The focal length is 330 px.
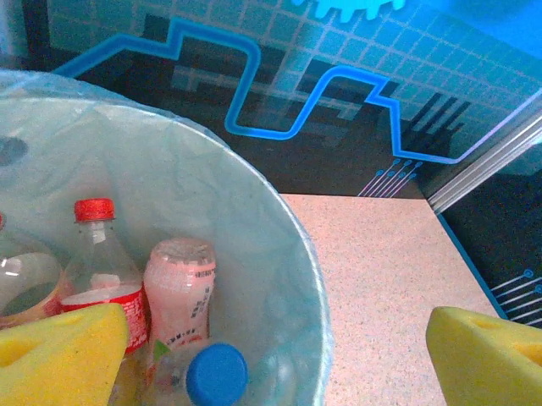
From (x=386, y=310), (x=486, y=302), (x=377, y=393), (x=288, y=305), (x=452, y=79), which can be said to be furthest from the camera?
(x=486, y=302)

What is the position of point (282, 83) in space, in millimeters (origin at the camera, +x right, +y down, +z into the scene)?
(16, -170, 469)

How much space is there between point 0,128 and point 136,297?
15.4 cm

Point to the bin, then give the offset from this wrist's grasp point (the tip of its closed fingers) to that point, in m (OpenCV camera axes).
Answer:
[288,254], offset (0.011, 0.003, 0.145)

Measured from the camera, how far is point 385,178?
76.3 cm

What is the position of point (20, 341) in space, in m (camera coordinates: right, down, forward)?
(-0.054, 0.030, 0.070)

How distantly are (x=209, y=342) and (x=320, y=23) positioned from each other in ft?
1.28

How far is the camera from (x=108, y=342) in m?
0.08

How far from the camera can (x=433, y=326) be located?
0.09 m

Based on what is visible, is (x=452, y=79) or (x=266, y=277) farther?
(x=452, y=79)

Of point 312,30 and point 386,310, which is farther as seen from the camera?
point 386,310

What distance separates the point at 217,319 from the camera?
0.994 ft

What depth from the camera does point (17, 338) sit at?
0.230 feet

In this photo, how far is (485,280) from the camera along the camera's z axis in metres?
0.81

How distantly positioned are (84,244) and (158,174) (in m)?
0.09

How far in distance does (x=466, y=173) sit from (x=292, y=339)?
0.81m

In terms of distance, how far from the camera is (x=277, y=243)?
0.25 metres

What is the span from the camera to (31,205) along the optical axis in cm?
26.2
